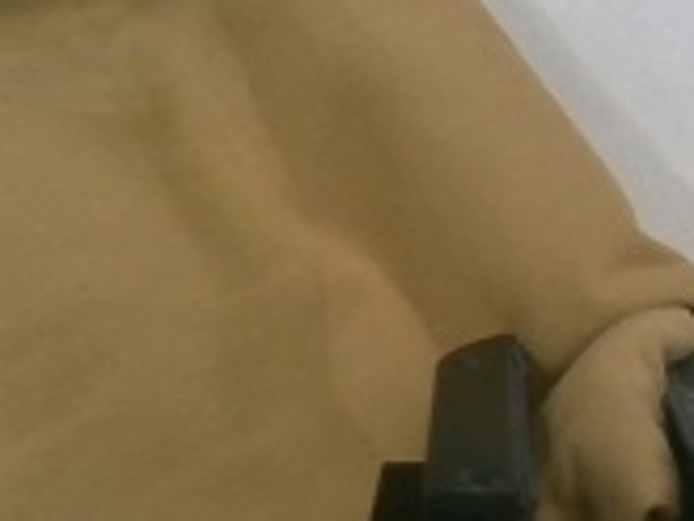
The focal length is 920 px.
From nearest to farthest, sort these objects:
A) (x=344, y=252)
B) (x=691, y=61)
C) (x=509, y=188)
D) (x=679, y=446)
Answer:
(x=679, y=446), (x=509, y=188), (x=344, y=252), (x=691, y=61)

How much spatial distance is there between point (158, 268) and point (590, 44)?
78mm

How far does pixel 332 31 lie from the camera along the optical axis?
0.408ft

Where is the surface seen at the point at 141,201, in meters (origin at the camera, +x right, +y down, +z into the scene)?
(-0.029, -0.008, 0.142)

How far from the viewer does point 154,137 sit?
0.15 m

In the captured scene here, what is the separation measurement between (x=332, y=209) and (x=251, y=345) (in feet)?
0.07

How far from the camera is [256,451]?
0.11m

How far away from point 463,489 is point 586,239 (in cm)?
3.6

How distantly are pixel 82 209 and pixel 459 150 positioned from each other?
0.210 feet

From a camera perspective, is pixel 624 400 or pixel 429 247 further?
pixel 429 247

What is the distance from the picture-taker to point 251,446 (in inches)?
4.24

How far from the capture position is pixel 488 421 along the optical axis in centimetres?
8.0

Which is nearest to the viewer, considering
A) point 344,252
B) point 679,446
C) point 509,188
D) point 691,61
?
point 679,446

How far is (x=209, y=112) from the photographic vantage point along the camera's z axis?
5.78 inches

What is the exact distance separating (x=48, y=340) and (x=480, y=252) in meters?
0.06

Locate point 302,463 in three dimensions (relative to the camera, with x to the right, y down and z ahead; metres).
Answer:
(-0.005, 0.023, 0.104)

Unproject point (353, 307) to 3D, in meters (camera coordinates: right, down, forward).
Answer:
(0.001, 0.006, 0.115)

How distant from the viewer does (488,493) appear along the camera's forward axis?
0.07 meters

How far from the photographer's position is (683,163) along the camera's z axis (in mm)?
134

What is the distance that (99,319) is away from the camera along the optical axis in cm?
12.7

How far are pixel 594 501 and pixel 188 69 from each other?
0.10 metres

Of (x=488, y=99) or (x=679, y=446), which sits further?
(x=488, y=99)
